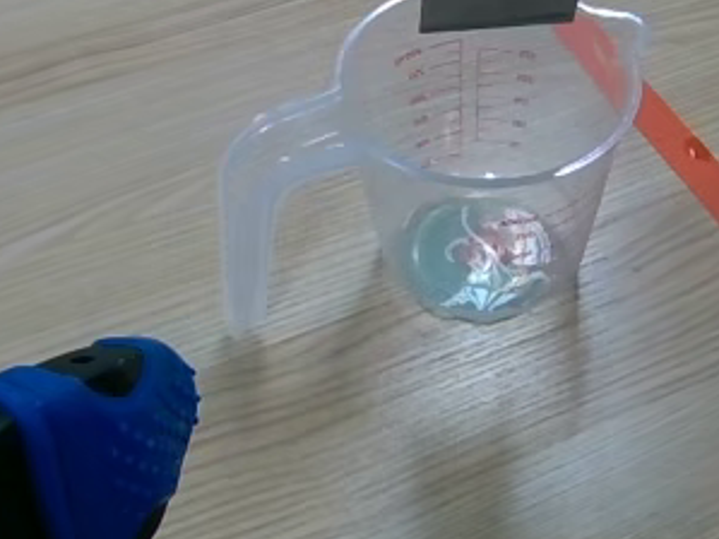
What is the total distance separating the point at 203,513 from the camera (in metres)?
0.298

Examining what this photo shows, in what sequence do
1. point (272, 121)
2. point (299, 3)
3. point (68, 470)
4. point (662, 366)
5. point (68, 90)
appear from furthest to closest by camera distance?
point (299, 3), point (68, 90), point (662, 366), point (272, 121), point (68, 470)

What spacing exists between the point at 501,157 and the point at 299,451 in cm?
13.8

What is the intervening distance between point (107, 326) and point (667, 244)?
0.687 ft

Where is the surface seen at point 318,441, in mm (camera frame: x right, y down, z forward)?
(-13, 57, 312)

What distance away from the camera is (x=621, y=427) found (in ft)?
1.009

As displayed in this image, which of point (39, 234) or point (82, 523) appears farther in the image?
point (39, 234)

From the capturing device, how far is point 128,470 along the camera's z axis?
100 millimetres

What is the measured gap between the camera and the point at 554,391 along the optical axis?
1.043ft

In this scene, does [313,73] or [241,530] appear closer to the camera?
[241,530]

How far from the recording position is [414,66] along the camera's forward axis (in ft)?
1.089

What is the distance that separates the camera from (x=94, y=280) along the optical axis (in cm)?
36.0

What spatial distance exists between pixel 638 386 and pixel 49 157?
250 mm

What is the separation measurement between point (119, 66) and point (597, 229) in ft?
0.724

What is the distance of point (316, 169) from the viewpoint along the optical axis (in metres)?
0.297

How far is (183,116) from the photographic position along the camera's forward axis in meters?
0.411

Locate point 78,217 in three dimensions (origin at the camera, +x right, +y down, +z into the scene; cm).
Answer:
(-10.7, -1.9, 37.9)
